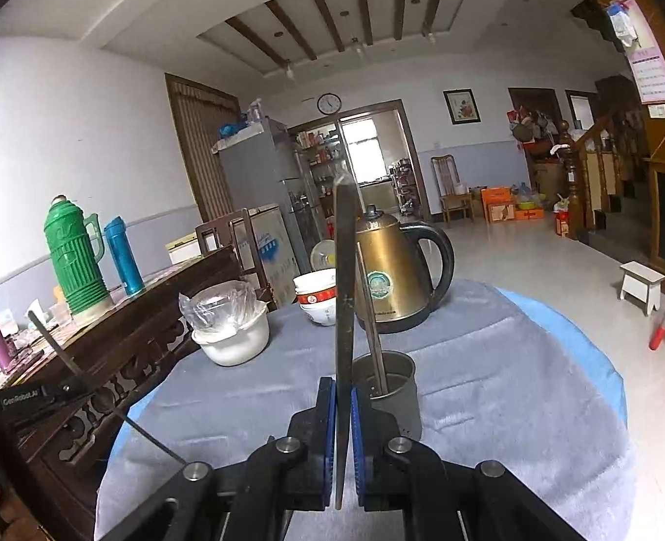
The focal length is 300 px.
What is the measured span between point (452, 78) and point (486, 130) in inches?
38.58

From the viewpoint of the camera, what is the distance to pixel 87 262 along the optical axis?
56.2 cm

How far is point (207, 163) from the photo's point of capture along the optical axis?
275.0 centimetres

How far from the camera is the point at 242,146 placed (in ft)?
9.32

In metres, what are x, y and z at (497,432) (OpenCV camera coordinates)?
(0.188, 0.178, 0.266)

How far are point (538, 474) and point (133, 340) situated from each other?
0.78 metres

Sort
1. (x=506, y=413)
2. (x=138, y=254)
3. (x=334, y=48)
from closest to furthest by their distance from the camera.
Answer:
1. (x=506, y=413)
2. (x=138, y=254)
3. (x=334, y=48)

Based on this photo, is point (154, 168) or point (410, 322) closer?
point (410, 322)

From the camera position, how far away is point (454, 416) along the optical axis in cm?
31.5

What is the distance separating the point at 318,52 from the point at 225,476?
170.13 inches

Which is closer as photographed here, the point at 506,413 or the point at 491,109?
the point at 506,413

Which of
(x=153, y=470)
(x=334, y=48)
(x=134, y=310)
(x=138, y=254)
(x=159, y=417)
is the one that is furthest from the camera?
(x=334, y=48)

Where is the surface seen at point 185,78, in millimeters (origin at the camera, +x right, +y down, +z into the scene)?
(-1564, -2118, 2477)

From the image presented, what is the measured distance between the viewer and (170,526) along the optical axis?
4.0 centimetres

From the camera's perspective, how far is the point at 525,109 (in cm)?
363.7

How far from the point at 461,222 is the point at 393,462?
443.7cm

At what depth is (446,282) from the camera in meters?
0.55

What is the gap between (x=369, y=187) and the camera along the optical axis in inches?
192.35

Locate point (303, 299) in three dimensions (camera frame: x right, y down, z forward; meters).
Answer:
(-0.062, 0.061, 0.634)

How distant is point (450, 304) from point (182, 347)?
699 mm

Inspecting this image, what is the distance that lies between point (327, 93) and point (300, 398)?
15.619 feet

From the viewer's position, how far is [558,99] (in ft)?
11.20

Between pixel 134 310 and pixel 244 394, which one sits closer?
pixel 244 394
